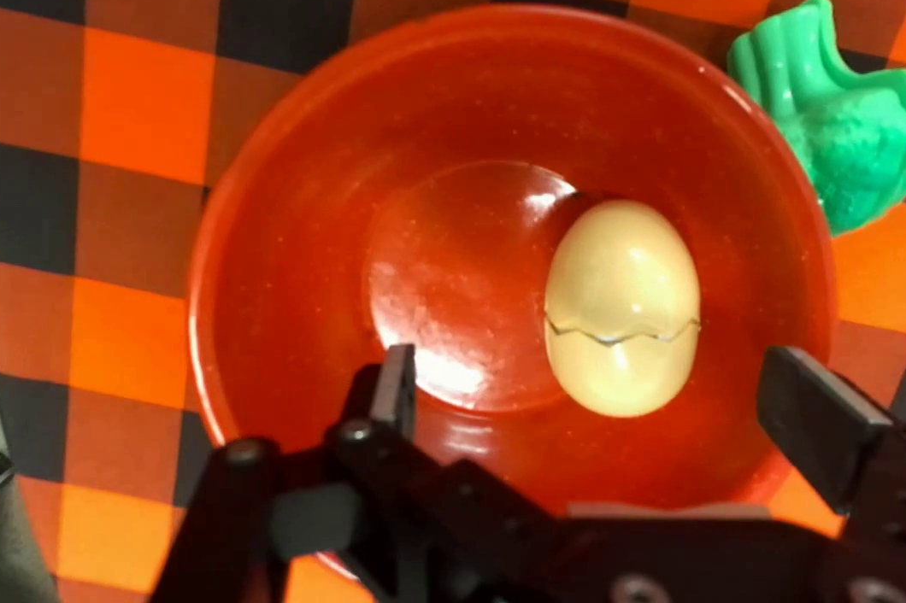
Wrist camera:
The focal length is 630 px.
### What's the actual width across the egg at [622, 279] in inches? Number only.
1.7

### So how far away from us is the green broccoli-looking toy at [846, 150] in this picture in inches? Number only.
5.9

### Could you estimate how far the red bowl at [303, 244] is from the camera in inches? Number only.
7.2

